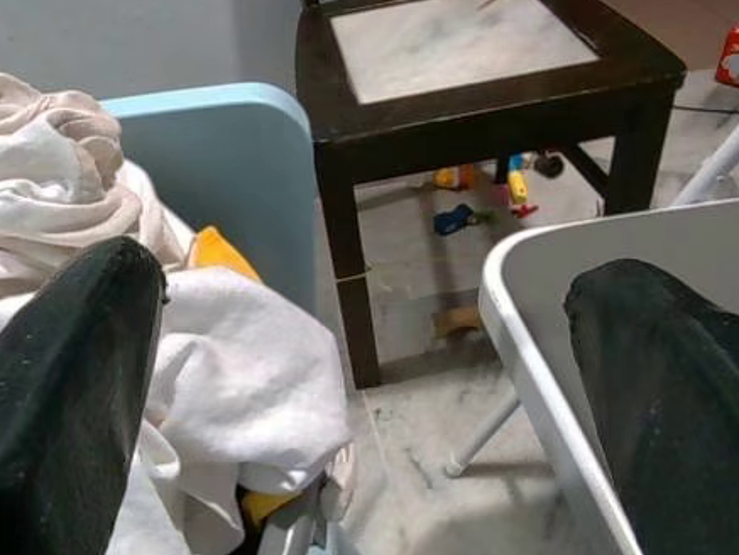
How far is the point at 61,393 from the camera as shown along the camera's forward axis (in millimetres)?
64

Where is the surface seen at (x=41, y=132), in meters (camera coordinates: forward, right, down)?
(0.219, -0.110, -0.048)

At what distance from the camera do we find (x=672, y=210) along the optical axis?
2.038ft

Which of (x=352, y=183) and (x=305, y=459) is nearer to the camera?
(x=305, y=459)

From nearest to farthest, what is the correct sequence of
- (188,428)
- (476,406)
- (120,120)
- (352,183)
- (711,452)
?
1. (711,452)
2. (188,428)
3. (120,120)
4. (352,183)
5. (476,406)

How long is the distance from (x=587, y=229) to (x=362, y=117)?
285mm

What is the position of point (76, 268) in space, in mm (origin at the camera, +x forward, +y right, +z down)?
(86, -38, -1)

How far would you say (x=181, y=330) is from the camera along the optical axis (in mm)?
212

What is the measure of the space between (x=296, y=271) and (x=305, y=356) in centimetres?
18.7

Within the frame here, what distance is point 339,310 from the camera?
96.0cm

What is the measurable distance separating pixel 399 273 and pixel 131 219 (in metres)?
0.946

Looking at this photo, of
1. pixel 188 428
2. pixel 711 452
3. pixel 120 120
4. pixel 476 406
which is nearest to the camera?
pixel 711 452

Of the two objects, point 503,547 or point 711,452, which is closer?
point 711,452

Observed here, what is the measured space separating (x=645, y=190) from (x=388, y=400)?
44.9 cm

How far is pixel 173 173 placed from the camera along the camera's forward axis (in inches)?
15.27

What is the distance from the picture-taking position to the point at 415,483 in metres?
0.923

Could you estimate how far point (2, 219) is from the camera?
0.209 meters

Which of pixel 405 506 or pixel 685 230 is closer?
pixel 685 230

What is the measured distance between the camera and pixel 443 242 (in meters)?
1.225

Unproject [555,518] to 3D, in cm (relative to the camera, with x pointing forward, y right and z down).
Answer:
(88.0, 23.2, 30.3)

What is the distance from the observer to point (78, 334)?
0.231 ft

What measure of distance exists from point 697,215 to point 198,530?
1.723ft

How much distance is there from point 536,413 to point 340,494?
24.6cm
